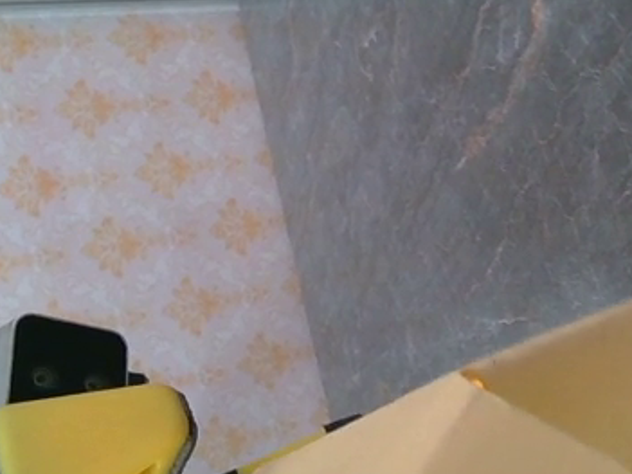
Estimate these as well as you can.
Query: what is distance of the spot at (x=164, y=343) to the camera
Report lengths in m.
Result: Its depth is about 0.720 m.
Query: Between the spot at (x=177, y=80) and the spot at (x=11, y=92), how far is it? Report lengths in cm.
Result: Looks like 15.5 cm.
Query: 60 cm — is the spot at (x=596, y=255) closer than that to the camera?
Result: yes
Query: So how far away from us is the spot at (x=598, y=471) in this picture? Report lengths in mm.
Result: I'd say 78 mm.
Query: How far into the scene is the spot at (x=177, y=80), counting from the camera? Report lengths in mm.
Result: Approximately 771 mm.
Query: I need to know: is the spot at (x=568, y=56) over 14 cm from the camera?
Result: yes
